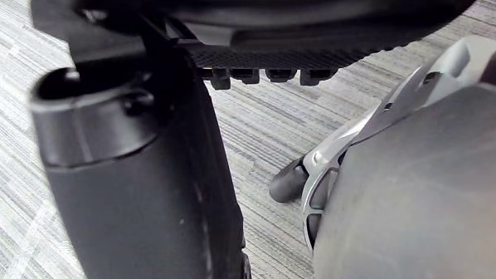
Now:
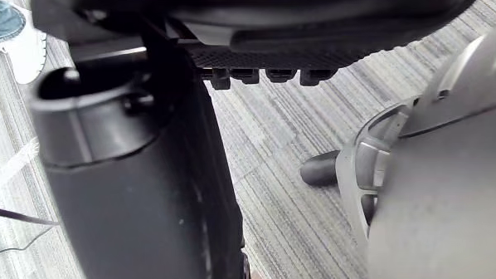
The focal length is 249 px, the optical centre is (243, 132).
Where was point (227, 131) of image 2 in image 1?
hidden
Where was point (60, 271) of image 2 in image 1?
out of view
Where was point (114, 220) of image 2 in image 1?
on the gripper
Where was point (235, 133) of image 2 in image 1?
hidden
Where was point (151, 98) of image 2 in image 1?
on the gripper
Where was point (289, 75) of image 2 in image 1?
on the gripper
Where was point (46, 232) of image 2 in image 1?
out of view
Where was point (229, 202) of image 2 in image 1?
on the gripper
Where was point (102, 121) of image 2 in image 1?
moved
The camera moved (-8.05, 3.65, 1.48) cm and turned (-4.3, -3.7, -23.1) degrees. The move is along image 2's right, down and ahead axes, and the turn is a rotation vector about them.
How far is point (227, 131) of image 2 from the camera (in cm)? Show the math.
In image 1: hidden, so can't triangulate
Depth by eye: about 62.4 cm
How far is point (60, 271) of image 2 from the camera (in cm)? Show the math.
In image 1: out of view, so can't triangulate
Depth by eye: about 67.1 cm
